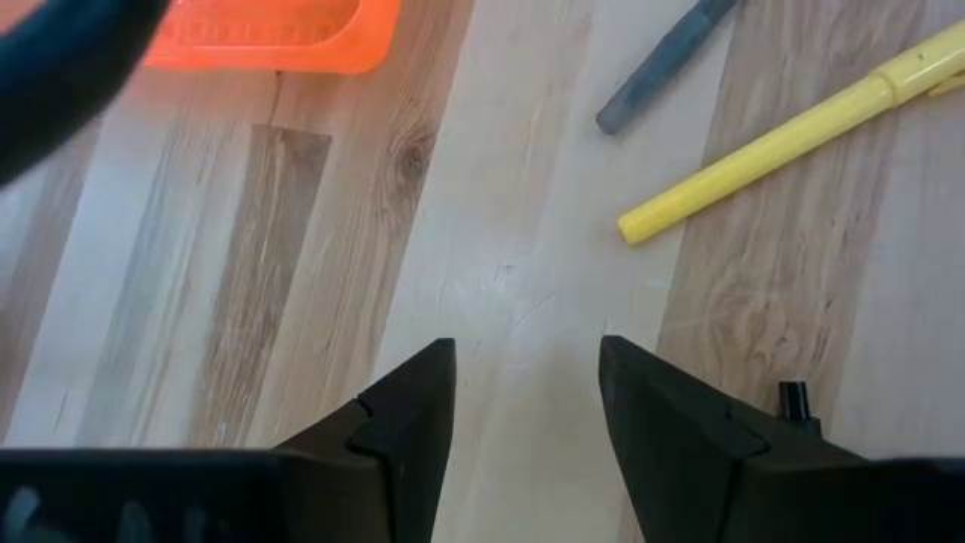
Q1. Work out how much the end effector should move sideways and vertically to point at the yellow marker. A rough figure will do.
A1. Right by 10 cm, up by 6 cm

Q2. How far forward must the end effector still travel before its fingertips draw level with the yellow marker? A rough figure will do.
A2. 4 cm

